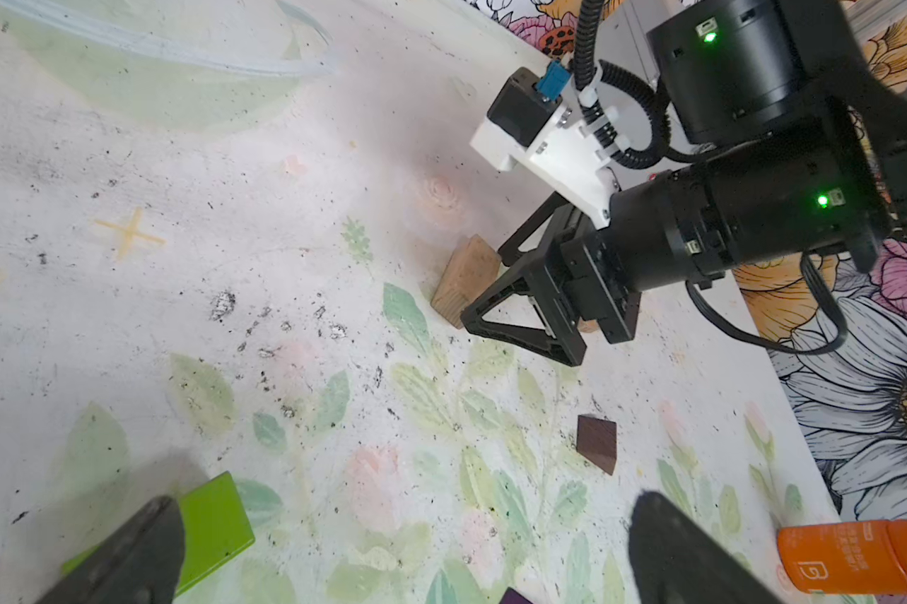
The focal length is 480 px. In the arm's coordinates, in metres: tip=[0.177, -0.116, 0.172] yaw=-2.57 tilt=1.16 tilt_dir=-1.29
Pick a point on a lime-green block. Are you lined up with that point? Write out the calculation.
Lime-green block: pixel (217, 529)
Where the gripper would land if lowered straight down: (216, 568)
Error right in the picture ≈ -0.003 m
Error up in the picture ≈ 0.012 m
Picture right, in the arm's axes = (cos(yaw), sin(yaw)) = (cos(-2.57), sin(-2.57)) = (-0.841, -0.541)
Picture up, in the arm's axes = (-sin(yaw), cos(yaw)) = (0.541, -0.841)
Move = error right × picture right + error up × picture up = -0.003 × (-0.841, -0.541) + 0.012 × (0.541, -0.841) = (0.009, -0.008) m
New position = tip + move = (0.177, -0.116) + (0.009, -0.008) = (0.186, -0.124) m
Length of the move = √(0.009² + (-0.008)²) = 0.012 m
Lined up (within 0.02 m)? 0.012 < 0.02, so yes
